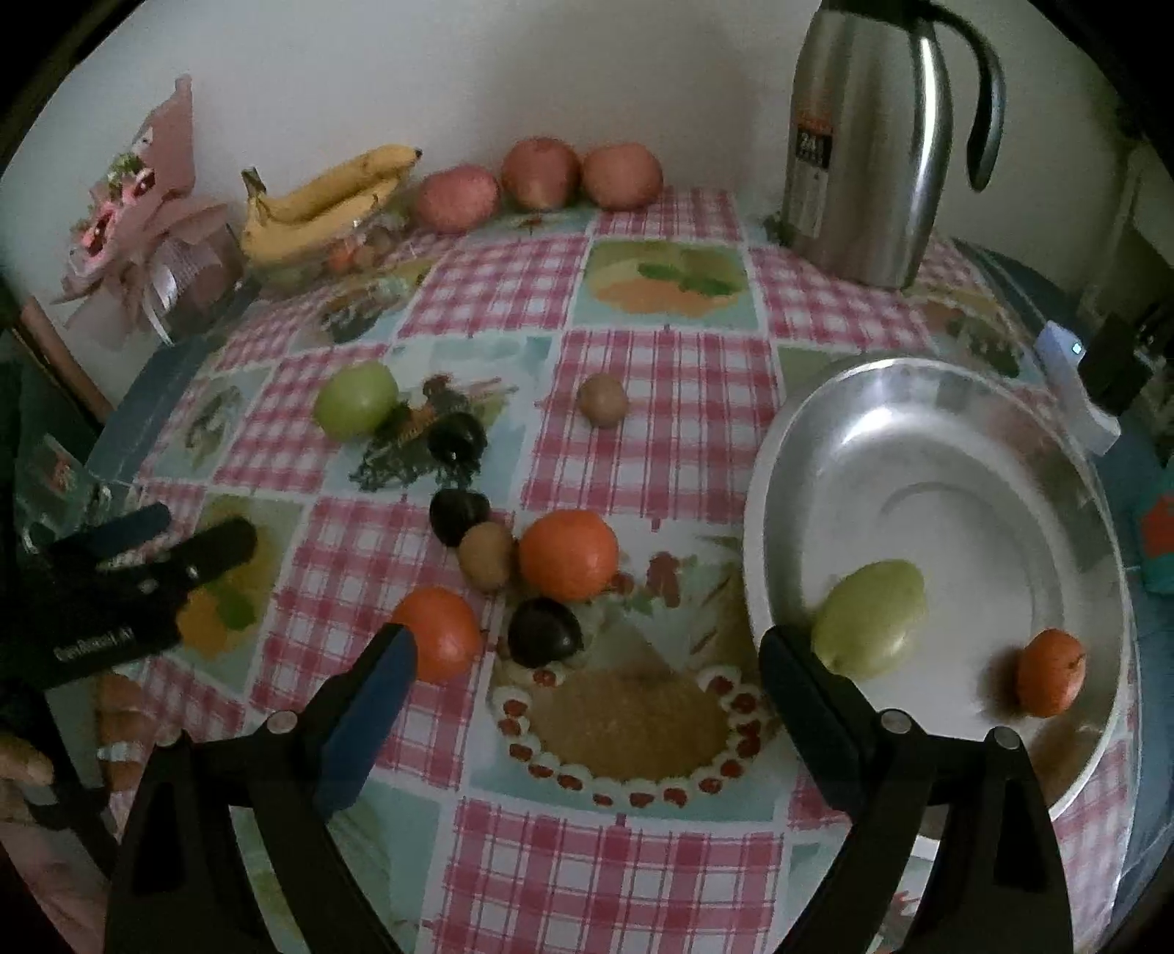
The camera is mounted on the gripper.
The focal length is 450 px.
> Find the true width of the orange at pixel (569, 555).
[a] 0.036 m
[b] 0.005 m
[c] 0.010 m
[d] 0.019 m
a
